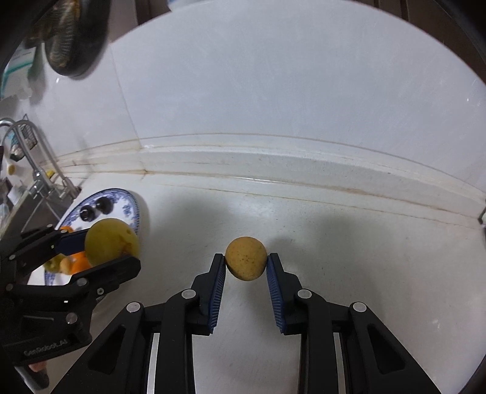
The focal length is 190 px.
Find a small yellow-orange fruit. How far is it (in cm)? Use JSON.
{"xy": [246, 258], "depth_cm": 11.0}
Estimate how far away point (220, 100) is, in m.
0.197
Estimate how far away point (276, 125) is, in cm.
20.8
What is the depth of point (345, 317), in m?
0.062
